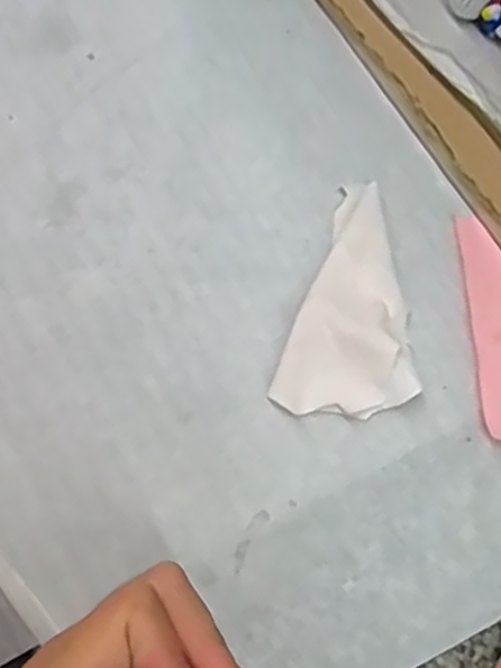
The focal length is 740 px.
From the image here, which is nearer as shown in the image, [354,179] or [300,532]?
[300,532]

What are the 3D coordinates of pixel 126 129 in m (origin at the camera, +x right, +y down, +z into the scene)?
(-0.054, -0.087, 0.338)

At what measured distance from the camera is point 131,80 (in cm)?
34.8

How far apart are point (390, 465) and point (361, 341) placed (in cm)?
4.9

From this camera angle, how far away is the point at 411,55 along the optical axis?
334mm

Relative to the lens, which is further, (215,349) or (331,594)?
(215,349)

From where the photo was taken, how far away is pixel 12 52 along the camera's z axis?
1.142ft

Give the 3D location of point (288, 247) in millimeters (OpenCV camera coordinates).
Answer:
(16, -35, 317)

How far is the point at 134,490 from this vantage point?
0.269 meters

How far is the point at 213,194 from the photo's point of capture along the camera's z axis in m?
0.325

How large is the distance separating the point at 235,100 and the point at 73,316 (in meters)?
0.123

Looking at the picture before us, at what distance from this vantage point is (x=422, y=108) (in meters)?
0.332

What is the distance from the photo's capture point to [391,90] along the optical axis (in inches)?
13.42

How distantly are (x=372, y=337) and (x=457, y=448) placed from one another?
0.055m

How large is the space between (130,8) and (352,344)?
0.190 metres

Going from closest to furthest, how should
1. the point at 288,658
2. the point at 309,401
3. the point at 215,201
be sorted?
1. the point at 288,658
2. the point at 309,401
3. the point at 215,201

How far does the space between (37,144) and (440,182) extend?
0.174m

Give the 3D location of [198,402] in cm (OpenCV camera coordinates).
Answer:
(-2.0, 2.7, 28.7)

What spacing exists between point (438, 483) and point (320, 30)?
216 millimetres

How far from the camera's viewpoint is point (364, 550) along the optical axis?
0.884 ft

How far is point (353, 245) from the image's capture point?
30.7cm

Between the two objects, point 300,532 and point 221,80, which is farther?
point 221,80

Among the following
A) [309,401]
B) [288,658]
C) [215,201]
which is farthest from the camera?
[215,201]
